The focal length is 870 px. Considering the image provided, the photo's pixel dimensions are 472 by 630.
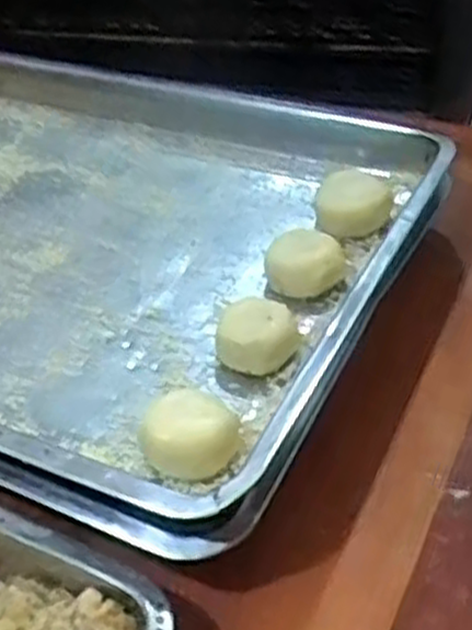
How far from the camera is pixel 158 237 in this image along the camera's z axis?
668 mm

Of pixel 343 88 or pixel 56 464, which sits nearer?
pixel 56 464

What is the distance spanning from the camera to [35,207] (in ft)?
2.344

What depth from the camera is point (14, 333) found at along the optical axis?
1.979ft

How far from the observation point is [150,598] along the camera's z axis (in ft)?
1.417

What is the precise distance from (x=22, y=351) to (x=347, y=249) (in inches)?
9.44

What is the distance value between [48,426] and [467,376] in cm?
27.1

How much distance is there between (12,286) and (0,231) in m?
0.073

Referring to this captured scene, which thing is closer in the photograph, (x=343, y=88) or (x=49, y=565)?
(x=49, y=565)

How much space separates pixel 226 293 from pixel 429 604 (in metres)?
0.251

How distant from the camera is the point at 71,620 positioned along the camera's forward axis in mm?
434

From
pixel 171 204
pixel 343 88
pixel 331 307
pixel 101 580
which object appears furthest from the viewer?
pixel 343 88

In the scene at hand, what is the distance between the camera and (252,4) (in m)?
0.871

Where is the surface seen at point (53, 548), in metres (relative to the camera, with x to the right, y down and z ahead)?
(-0.094, 0.119, 0.456)

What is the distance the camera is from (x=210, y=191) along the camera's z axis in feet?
2.328

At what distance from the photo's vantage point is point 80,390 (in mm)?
554

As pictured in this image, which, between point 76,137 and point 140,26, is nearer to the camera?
point 76,137

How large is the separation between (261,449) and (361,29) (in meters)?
0.565

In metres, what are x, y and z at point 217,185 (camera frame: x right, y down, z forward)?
(-0.016, -0.108, 0.713)

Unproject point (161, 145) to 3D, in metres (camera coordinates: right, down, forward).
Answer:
(-0.067, -0.152, 0.766)

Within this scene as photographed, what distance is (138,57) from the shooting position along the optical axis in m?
0.983

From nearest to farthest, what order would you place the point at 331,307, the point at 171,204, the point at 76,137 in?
the point at 331,307
the point at 171,204
the point at 76,137

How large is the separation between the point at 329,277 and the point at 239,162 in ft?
0.593
